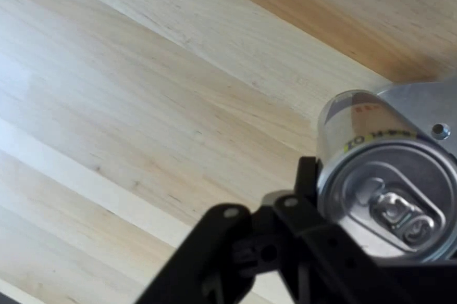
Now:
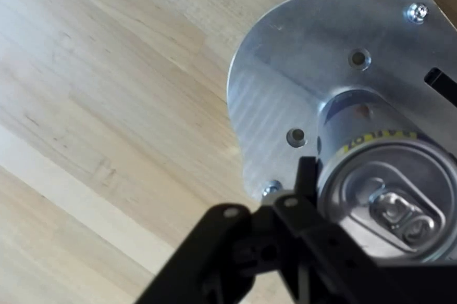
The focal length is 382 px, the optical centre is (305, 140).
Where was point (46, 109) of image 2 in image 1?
[186, 189]
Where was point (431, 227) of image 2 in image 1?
moved
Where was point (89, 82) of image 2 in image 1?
[218, 165]
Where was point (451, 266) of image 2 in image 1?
on the gripper
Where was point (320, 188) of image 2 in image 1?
on the gripper
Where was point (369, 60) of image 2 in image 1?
[448, 131]
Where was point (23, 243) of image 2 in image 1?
hidden
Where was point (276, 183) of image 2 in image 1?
hidden
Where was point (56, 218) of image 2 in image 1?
hidden
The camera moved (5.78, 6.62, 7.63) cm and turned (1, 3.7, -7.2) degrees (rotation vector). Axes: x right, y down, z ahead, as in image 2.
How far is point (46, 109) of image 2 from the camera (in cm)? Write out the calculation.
In image 1: (186, 189)
Lens distortion: small
With the camera's turn undone = (186, 189) rotated by (-1, -3.7, 7.2) degrees = (152, 180)
Shift in x = 152 - 46 = 106 px
Pixels from centre = 152 - 305 = -153 px
Depth = (focal length * move right - pixels from centre * move ahead) / shift = (382 * 5.78 - (-153) * 7.63) / 106 = (2207.96 - (-1167.39)) / 106 = 3375.35 / 106 = 31.8 cm
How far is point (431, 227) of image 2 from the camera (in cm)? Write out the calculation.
In image 1: it moved, so can't triangulate
Depth: about 13.3 cm
